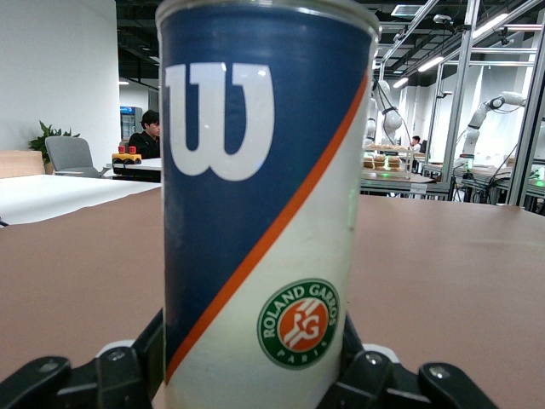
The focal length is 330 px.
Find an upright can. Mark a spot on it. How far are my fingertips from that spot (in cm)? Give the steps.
Where the fingertips would meet: at (254, 333), depth ≈ 16.4 cm
Upright can: at (265, 204), depth ≈ 9.0 cm
Forward = object depth - fingertip depth = 9.0 - 16.4 = -7.4 cm
Right of the fingertips ≈ 0.8 cm
Down from the fingertips ≈ -6.3 cm
Straight-line distance = √(forward² + right² + down²) = √((-7.4)² + 0.8² + (-6.3)²) = 9.8 cm
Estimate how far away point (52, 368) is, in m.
0.10
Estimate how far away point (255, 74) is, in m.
0.08
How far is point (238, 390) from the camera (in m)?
0.10
